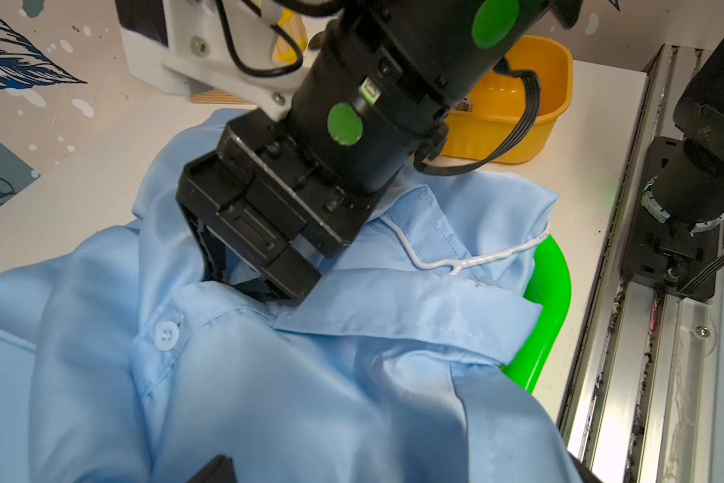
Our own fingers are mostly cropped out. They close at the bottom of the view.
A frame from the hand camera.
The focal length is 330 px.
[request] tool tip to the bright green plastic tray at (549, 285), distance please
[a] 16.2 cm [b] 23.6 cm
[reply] a
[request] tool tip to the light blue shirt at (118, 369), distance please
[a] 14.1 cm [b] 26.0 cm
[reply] a
